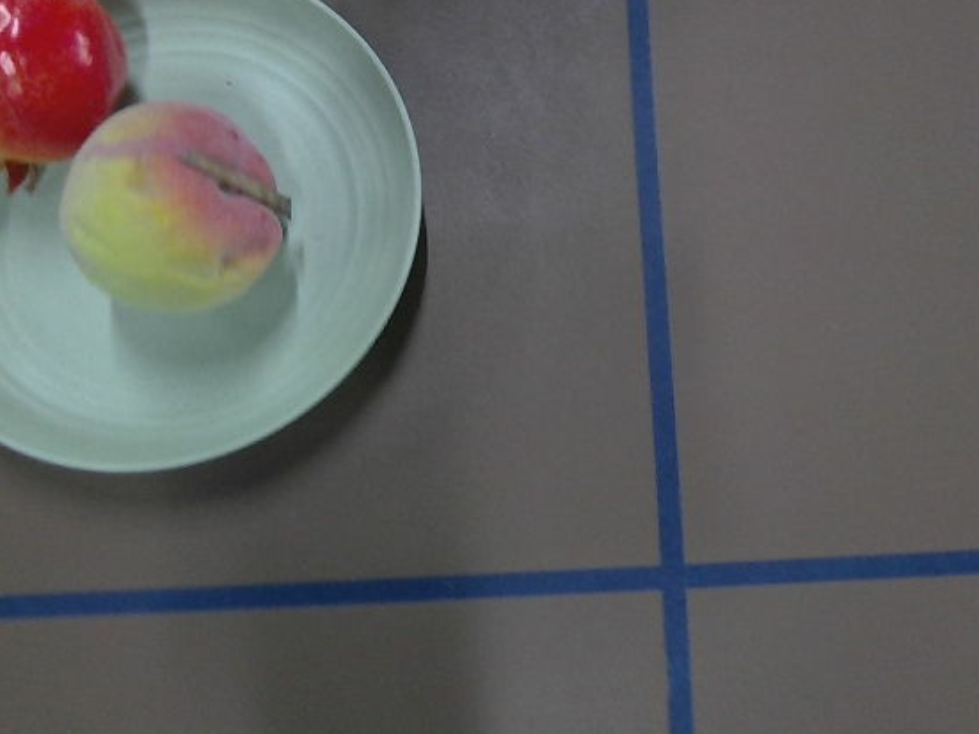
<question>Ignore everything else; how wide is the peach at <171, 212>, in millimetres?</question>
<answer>76</answer>
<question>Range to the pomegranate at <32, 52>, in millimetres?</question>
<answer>298</answer>
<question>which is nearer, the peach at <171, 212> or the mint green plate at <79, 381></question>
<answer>peach</answer>
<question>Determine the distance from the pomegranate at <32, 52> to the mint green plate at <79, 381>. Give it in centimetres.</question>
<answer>13.1</answer>
